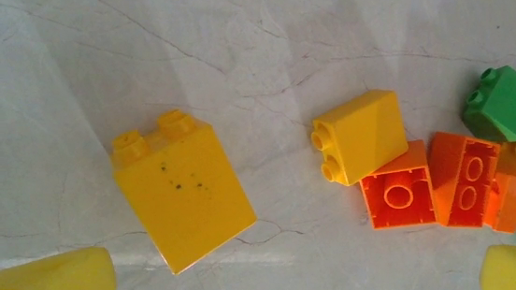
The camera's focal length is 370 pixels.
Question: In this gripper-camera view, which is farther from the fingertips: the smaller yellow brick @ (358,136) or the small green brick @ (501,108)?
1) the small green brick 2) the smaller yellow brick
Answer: 1) the small green brick

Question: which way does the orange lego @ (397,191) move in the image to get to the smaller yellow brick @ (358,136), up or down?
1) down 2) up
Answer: 2) up

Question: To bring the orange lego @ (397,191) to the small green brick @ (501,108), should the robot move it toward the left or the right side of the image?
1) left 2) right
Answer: 2) right

